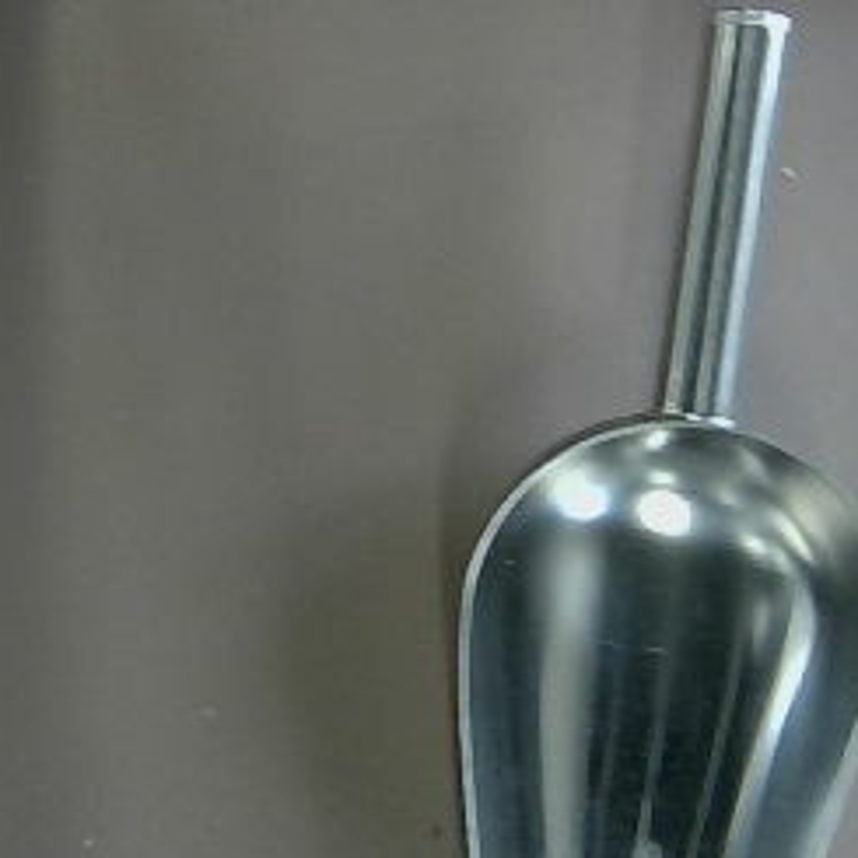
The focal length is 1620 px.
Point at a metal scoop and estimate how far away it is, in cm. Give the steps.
Pixel: (674, 621)
Edge pixels: (502, 506), (849, 506)
Size in pixels = 849 - 502 = 347 px
Physical size: about 7.7 cm
Depth = focal length * physical size / size in pixels = 1620 * 7.7 / 347 = 35.9 cm
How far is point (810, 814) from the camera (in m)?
0.383
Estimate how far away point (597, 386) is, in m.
0.413
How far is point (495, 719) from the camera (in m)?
0.384
